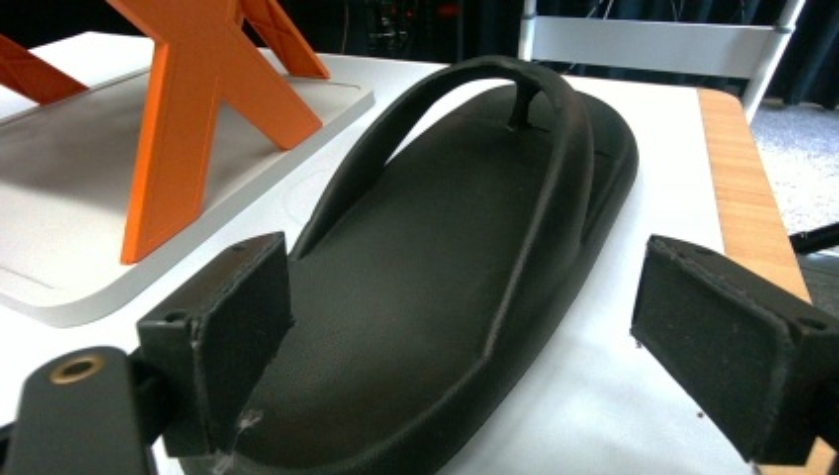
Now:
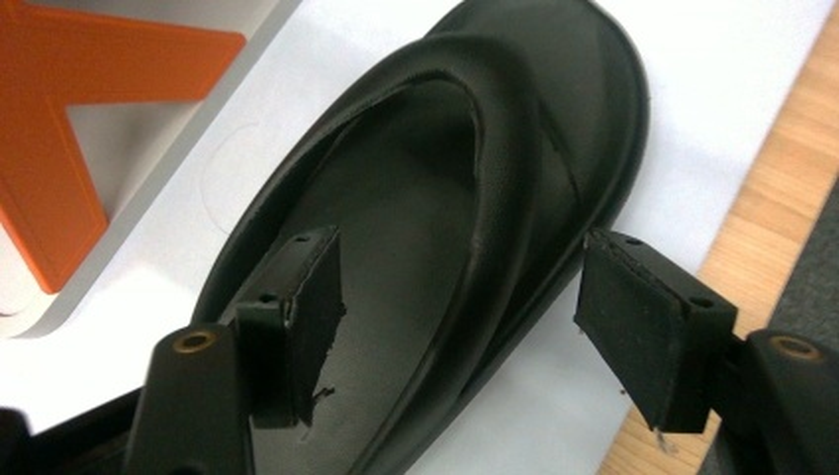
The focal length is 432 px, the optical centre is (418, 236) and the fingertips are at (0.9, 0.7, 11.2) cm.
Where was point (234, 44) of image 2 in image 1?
[316, 121]
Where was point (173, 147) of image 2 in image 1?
[263, 173]
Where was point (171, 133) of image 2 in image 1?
[262, 166]
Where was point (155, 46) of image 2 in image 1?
[273, 84]
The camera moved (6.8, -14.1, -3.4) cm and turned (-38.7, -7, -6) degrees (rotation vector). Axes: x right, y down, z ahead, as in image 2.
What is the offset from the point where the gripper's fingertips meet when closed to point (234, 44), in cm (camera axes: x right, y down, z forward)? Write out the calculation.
In image 1: (316, 121)
Lens distortion: small
Without the rotation = (316, 121) rotated by (38.7, 7, 6) degrees = (369, -355)
Disparity in y = -355 − 44 = -399 px
Pixels from centre = -355 − 236 = -591 px
Depth = (focal length × move down − pixels from centre × move ahead) / disparity = (432 × (-14.1) − (-591) × (-3.4)) / (-399) = (-6091.2 − 2009.4) / (-399) = -8100.6 / (-399) = 20.3 cm
Right of the camera = (x − centre x) × depth / focal length = (234 − 418) × 20.3 / 432 = -8.6 cm
Down from the camera = (y − centre y) × depth / focal length = (44 − 236) × 20.3 / 432 = -9.0 cm
From the fingertips = (right, down, depth) − fingertips = (-8.6, -9.0, 20.3) − (0.9, 0.7, 11.2) = (-9.5, -9.7, 9.1) cm
Would the fingertips close on that exact spot? no
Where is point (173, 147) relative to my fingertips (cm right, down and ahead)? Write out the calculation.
In image 1: (263, 173)
Lens distortion: small
Without the rotation = (263, 173) rotated by (38.7, 7, 6) degrees = (297, -237)
Disparity in y = -237 − 147 = -384 px
Pixels from centre = -237 − 236 = -473 px
Depth = (focal length × move down − pixels from centre × move ahead) / disparity = (432 × (-14.1) − (-473) × (-3.4)) / (-384) = (-6091.2 − 1608.2) / (-384) = -7699.4 / (-384) = 20.1 cm
Right of the camera = (x − centre x) × depth / focal length = (173 − 418) × 20.1 / 432 = -11.4 cm
Down from the camera = (y − centre y) × depth / focal length = (147 − 236) × 20.1 / 432 = -4.1 cm
From the fingertips = (right, down, depth) − fingertips = (-11.4, -4.1, 20.1) − (0.9, 0.7, 11.2) = (-12.3, -4.8, 8.9) cm
Would the fingertips close on that exact spot? no
